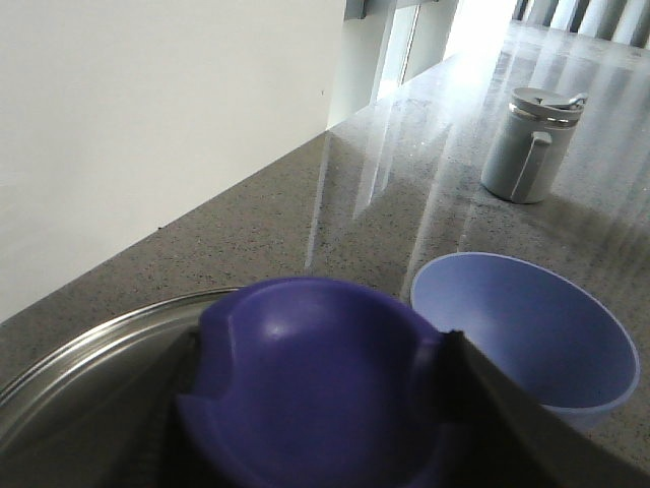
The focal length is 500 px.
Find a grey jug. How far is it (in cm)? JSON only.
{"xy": [535, 131], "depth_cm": 58.5}
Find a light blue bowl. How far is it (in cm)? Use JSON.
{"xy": [540, 327], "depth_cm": 40.4}
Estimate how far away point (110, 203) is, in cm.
40.0
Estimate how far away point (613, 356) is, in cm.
34.1
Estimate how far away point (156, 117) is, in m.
0.410
